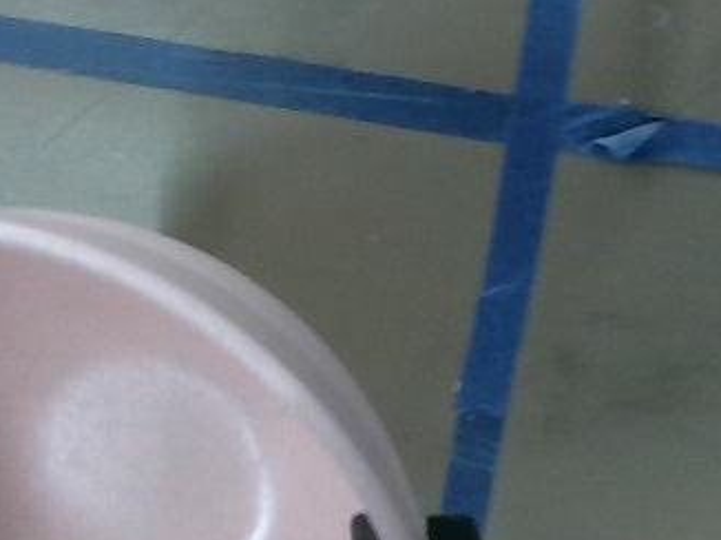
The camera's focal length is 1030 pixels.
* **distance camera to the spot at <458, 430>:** 21.9 cm
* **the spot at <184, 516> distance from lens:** 18.7 cm
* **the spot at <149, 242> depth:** 17.1 cm
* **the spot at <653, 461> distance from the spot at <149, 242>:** 11.3 cm
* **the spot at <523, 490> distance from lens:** 22.1 cm
